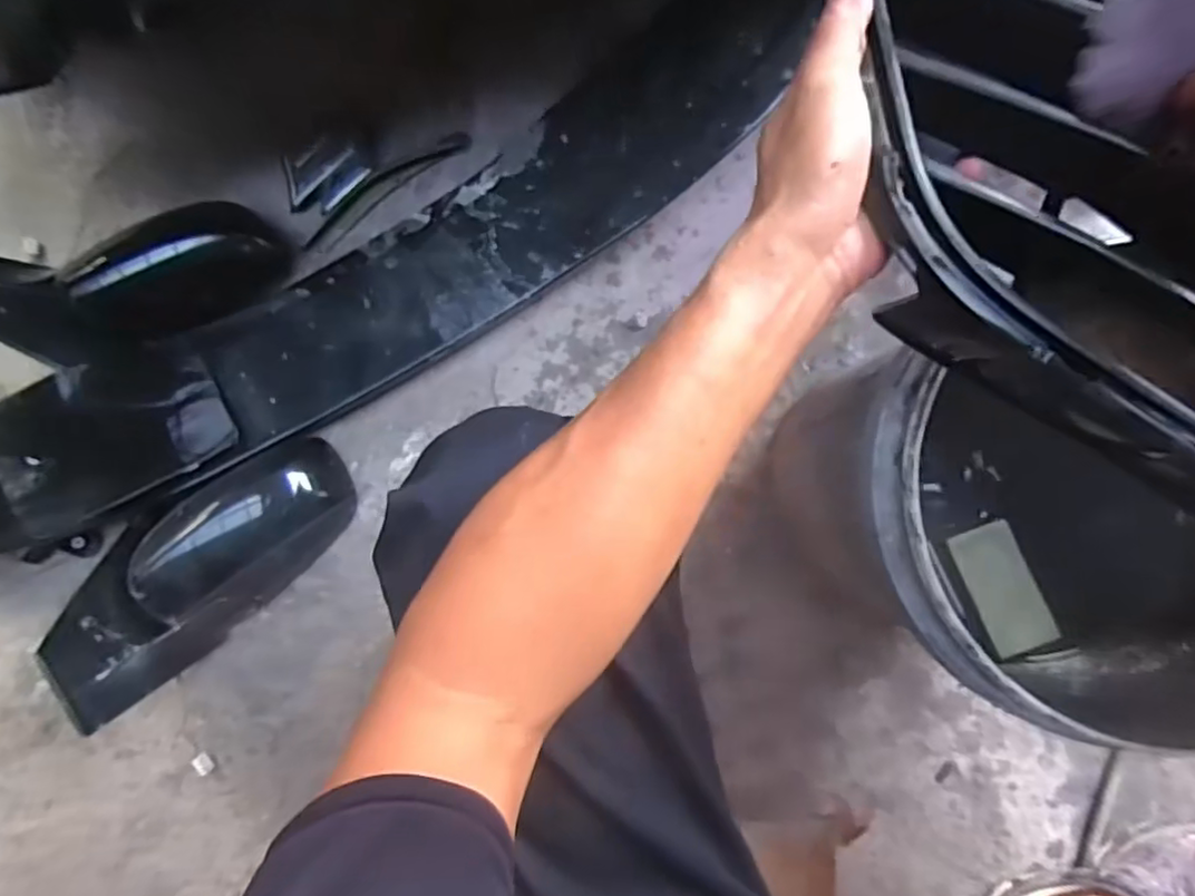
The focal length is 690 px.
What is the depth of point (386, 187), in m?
0.85
